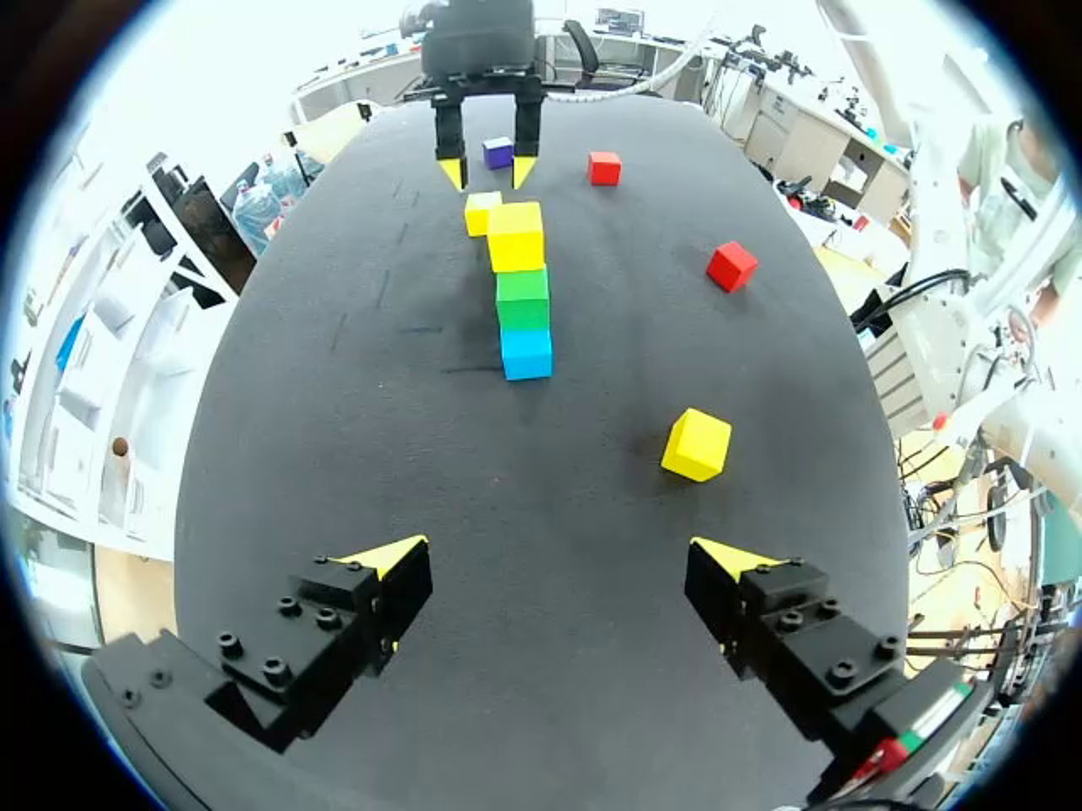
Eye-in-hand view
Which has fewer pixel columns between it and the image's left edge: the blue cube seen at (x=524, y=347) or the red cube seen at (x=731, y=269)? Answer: the blue cube
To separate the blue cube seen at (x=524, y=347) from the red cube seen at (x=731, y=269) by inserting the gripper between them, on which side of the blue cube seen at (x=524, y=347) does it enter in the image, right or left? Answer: right
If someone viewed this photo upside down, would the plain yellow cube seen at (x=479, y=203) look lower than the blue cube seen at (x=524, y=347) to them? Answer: yes
